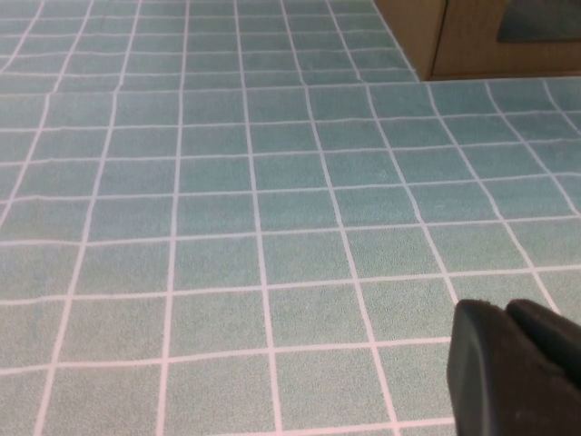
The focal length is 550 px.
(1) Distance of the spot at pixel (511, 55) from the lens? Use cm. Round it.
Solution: 46cm.
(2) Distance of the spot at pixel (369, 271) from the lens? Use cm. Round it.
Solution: 30cm.
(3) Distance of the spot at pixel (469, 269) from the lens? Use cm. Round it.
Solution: 30cm.
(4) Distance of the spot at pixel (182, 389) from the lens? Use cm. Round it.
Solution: 24cm.
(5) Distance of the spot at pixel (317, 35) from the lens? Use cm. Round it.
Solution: 55cm.
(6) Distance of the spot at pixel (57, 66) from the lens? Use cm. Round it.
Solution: 48cm.
